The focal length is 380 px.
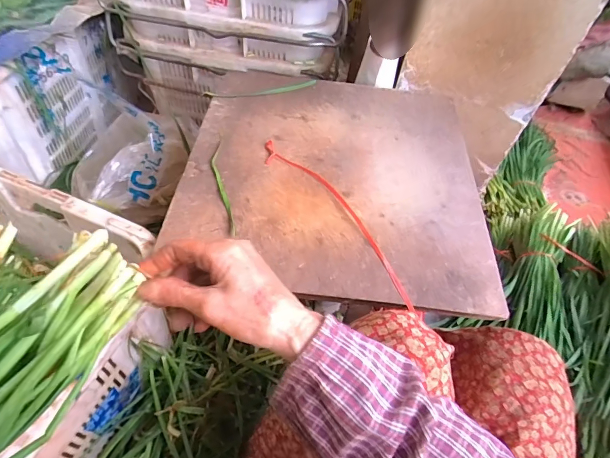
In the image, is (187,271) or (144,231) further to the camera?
(144,231)

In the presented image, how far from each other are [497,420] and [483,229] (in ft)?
0.759

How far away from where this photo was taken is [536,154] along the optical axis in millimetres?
1113

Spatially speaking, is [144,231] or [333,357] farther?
[144,231]

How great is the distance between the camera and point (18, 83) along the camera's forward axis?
73.3 cm

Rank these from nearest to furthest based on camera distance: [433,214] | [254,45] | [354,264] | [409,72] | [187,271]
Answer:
[187,271], [354,264], [433,214], [409,72], [254,45]

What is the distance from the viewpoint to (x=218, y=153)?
56.0cm

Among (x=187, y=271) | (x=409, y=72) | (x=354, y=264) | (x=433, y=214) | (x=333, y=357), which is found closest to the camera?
(x=333, y=357)

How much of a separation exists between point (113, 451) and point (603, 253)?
96.0 centimetres

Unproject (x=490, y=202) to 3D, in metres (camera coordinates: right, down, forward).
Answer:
(0.474, -0.068, 0.972)

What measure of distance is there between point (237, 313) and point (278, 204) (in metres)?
0.263

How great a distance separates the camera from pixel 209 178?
0.530 metres

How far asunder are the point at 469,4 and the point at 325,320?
576 millimetres

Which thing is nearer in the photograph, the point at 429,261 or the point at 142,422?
the point at 429,261

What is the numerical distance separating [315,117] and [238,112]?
126 millimetres

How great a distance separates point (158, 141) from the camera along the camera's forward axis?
0.766 metres

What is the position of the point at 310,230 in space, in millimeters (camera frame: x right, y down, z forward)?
(7, 2, 492)

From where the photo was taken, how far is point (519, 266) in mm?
807

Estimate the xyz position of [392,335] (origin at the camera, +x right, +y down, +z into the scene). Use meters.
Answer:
(0.085, 0.104, 0.371)

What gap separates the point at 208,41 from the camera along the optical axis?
0.800 meters

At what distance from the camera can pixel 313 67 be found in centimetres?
79.3

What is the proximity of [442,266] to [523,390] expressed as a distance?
15.8 centimetres

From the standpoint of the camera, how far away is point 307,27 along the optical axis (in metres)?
0.741
